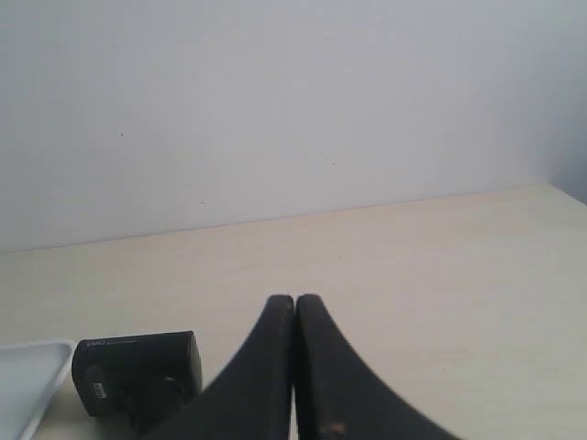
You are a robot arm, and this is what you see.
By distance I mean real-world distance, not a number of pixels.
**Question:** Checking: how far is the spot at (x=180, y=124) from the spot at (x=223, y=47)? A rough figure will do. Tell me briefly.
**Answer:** Roughly 12 centimeters.

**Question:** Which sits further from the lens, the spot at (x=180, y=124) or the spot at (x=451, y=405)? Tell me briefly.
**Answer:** The spot at (x=180, y=124) is the more distant one.

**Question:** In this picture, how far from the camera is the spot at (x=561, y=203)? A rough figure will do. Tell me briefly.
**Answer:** Approximately 66 centimeters.

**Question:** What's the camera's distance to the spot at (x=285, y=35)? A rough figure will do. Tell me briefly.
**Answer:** That's 60 centimeters.

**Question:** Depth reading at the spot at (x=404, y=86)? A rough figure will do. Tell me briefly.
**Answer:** That's 63 centimeters.

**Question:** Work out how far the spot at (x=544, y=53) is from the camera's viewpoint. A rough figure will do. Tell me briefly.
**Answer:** Approximately 62 centimeters.

